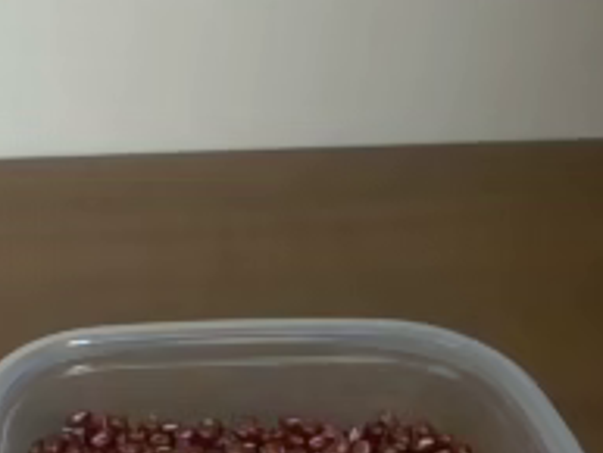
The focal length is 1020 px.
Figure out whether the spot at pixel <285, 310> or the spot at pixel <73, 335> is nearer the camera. spot at pixel <73, 335>
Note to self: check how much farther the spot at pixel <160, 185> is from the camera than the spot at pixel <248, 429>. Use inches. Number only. 10.7
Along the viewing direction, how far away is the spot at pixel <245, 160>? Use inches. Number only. 24.5
